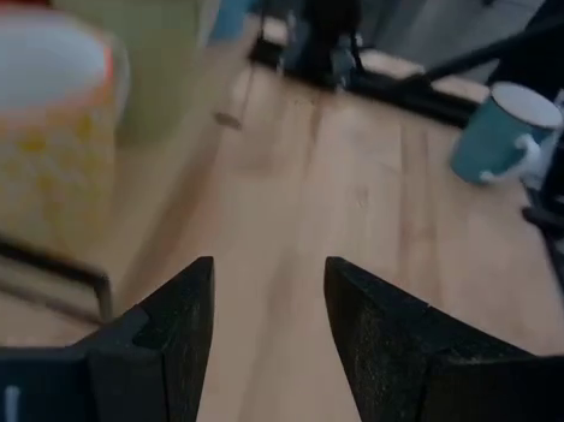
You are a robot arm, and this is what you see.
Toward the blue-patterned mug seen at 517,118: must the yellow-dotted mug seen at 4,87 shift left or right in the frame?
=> right
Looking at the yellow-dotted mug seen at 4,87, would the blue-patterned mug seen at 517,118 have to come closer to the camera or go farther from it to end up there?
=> closer
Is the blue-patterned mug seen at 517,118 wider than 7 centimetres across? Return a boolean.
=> true
